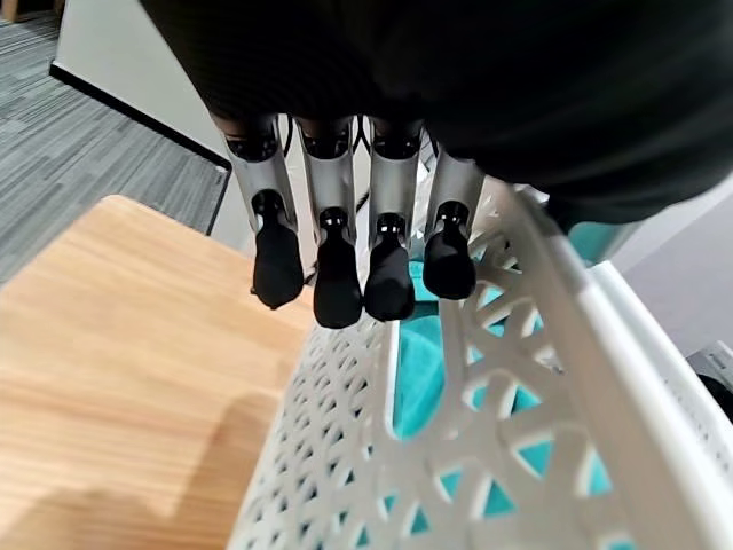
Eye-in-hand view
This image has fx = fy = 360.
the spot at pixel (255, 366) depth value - 32.9 centimetres
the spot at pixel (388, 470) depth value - 11.1 centimetres
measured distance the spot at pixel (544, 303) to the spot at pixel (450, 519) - 5.5 centimetres
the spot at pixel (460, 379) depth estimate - 10.2 centimetres
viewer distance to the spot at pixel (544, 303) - 7.8 centimetres
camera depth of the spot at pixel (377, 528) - 10.1 centimetres
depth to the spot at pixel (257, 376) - 32.1 centimetres
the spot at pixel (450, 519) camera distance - 8.5 centimetres
